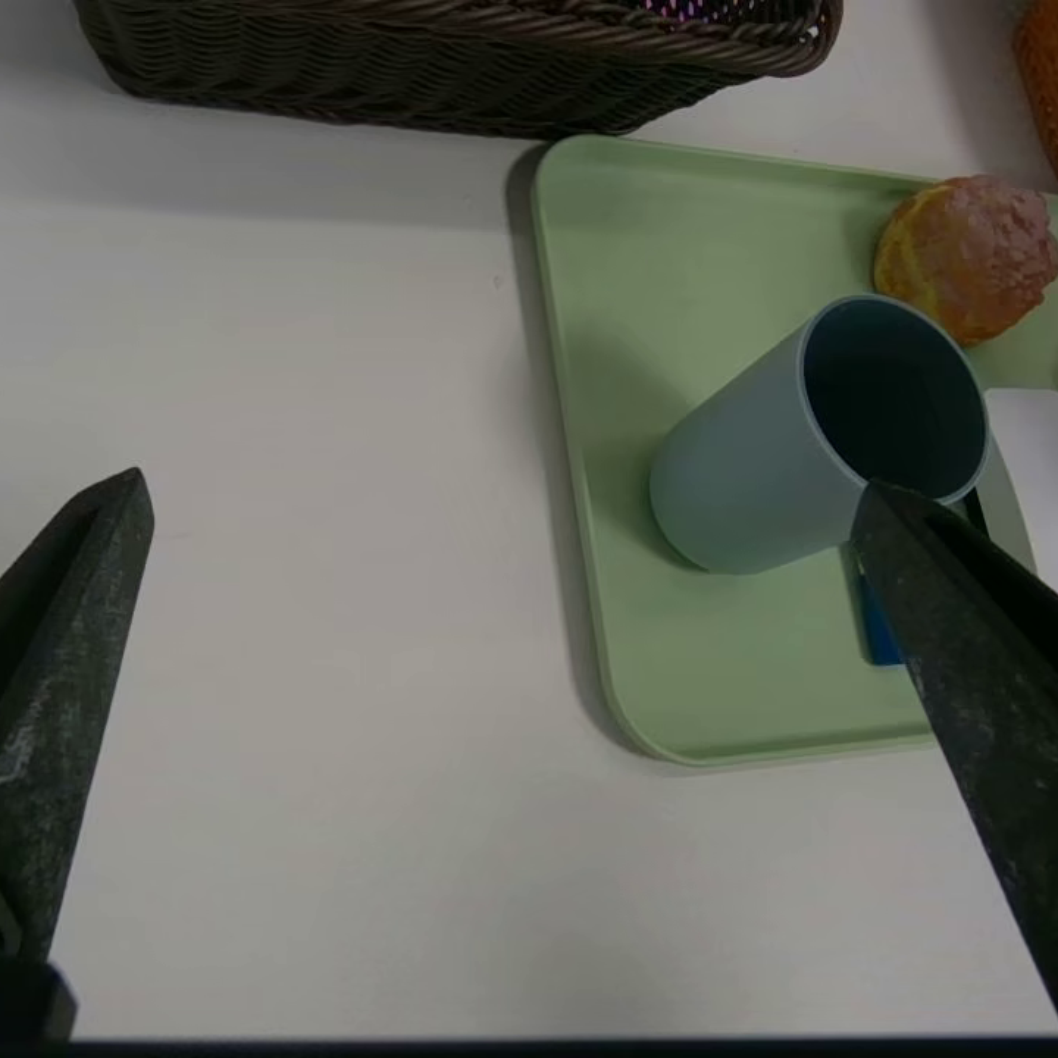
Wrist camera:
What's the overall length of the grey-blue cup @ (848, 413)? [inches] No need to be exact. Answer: Approximately 4 inches.
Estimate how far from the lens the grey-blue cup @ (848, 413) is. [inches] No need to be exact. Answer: It's roughly 13 inches from the lens.
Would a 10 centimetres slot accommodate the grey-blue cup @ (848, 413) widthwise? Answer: Yep.
